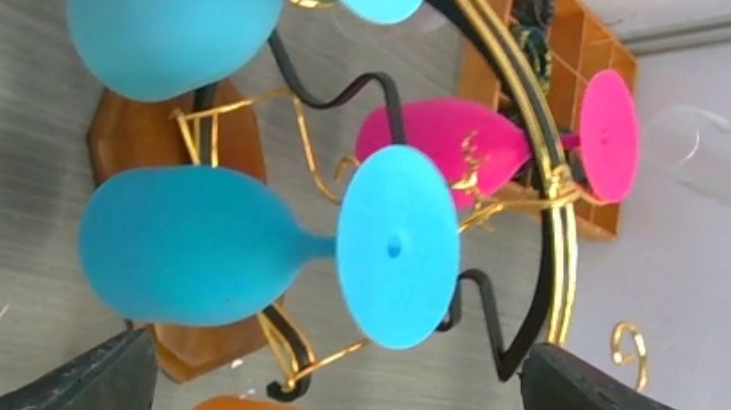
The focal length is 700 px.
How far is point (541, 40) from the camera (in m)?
0.756
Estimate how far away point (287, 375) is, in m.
0.474
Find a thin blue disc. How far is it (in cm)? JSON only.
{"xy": [396, 232], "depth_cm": 26.1}
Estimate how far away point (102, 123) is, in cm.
45.1
